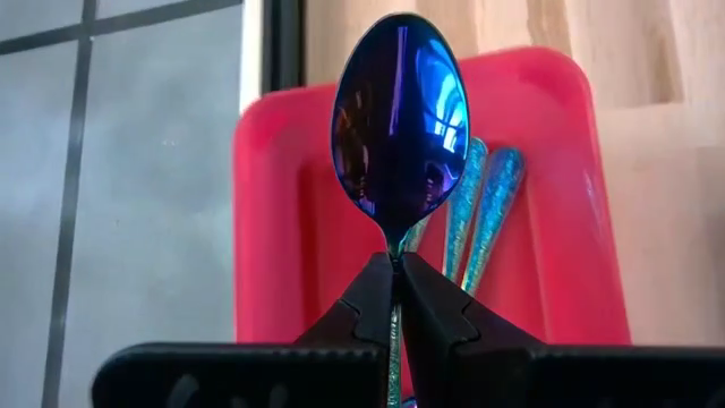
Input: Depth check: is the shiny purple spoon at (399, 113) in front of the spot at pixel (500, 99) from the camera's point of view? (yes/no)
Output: Yes
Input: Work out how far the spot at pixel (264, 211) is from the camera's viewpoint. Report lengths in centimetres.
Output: I'd say 16.2 cm.
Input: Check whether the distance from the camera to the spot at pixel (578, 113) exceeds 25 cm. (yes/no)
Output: No
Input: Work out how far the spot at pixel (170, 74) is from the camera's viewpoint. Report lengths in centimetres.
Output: Maybe 134.9 cm.
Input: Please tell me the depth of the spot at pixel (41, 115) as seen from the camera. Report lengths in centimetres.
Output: Around 150.9 cm.
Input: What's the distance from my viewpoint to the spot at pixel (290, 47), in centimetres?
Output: Maybe 20.9 cm.
